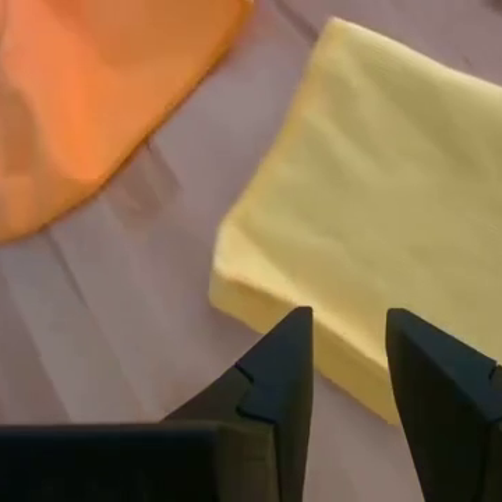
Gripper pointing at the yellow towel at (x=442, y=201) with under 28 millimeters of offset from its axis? nope
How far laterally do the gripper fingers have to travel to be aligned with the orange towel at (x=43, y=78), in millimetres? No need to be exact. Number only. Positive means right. -175
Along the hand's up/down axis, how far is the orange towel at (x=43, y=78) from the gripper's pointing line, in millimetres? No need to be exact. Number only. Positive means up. +57
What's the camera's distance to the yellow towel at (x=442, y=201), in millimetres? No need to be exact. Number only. 197
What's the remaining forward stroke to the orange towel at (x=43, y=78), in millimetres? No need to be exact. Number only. 190
